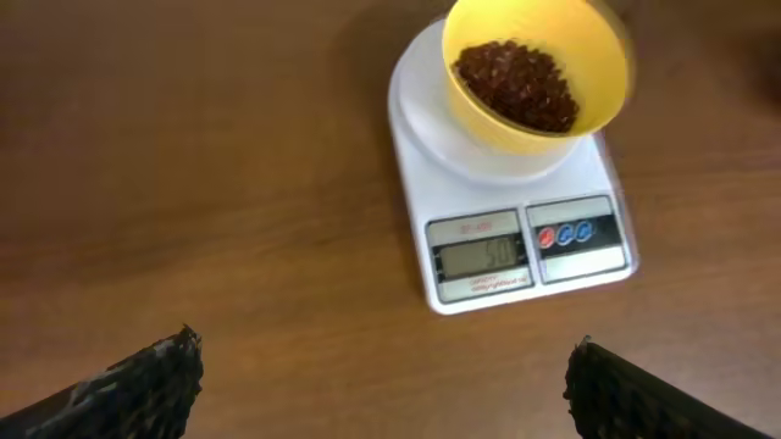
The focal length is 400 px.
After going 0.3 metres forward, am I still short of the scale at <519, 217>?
No.
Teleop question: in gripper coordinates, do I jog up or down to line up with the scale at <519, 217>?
The gripper should go down.
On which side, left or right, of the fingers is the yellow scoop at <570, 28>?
right
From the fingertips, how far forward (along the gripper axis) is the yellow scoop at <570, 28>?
That'd be 9.1 inches.
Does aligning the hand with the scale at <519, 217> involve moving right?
Yes.
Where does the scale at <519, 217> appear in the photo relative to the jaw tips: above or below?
The scale at <519, 217> appears above the jaw tips in the photo.
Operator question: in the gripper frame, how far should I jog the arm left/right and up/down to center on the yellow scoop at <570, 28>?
You'd move 4.9 inches right and 2.8 inches up.
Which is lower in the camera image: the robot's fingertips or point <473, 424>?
In the camera image, point <473, 424> appears lower than the robot's fingertips.
